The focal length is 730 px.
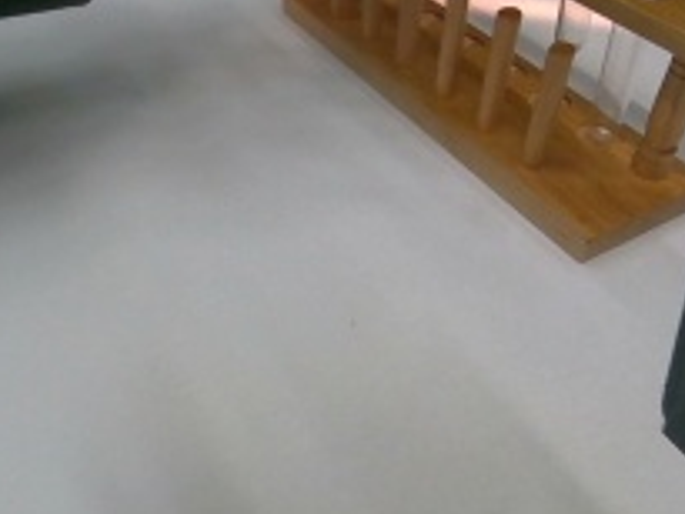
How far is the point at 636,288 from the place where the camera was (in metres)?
0.30

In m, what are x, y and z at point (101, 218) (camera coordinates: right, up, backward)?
(-0.106, 0.017, -0.310)

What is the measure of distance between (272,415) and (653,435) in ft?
0.41

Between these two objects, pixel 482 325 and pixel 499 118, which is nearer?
pixel 482 325

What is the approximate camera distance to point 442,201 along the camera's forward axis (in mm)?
327

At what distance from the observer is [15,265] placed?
0.948 ft

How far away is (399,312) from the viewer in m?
0.28

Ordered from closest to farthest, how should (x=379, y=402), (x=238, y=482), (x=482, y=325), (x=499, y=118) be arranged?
(x=238, y=482) → (x=379, y=402) → (x=482, y=325) → (x=499, y=118)

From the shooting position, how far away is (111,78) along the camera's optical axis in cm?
38.5

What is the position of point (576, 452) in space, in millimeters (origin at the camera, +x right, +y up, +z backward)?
(74, -63, -248)

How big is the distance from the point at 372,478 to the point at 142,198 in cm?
16.2

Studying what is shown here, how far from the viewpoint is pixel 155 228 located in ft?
1.01

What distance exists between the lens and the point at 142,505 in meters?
0.22

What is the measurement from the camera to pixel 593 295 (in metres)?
0.29

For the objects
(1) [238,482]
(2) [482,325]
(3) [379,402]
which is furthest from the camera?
(2) [482,325]

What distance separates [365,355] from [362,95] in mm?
165

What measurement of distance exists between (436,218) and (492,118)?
0.176 ft

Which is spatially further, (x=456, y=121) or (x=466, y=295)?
(x=456, y=121)

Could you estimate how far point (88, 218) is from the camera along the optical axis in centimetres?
31.0

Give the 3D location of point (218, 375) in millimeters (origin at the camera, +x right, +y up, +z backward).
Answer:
(-45, -43, -259)

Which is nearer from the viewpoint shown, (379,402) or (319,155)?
(379,402)

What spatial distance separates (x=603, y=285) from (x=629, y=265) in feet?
0.06

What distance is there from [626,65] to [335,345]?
0.533 ft
